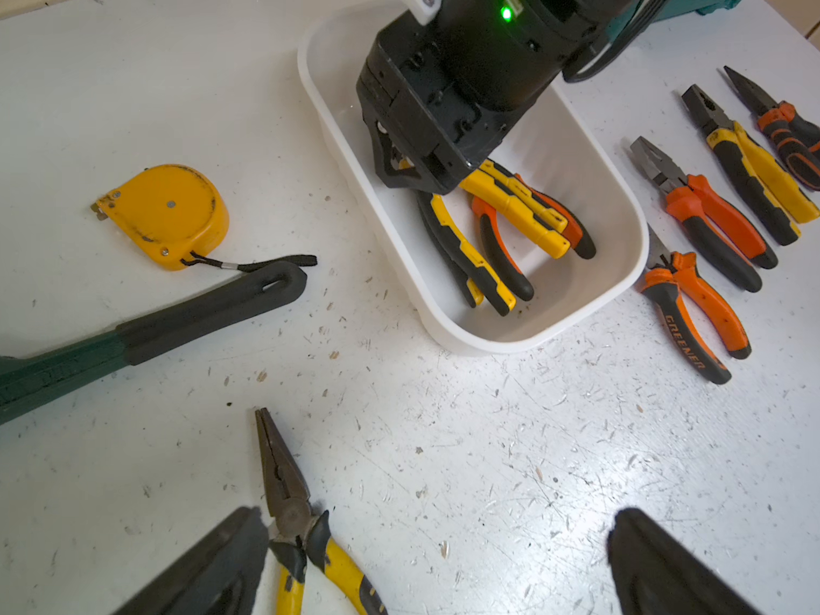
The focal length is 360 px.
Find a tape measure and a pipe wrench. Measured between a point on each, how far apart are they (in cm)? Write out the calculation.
Tape measure: pixel (164, 216), depth ≈ 22.4 cm
Pipe wrench: pixel (92, 353), depth ≈ 20.2 cm
Difference across the image ≈ 8.1 cm
Depth difference = 22.4 − 20.2 = 2.2 cm
Straight-line distance = √(difference across the image² + depth difference²) = √(8.1² + 2.2²) = 8.4 cm
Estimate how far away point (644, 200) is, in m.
0.332
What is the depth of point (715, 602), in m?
0.063
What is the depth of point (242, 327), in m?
0.234
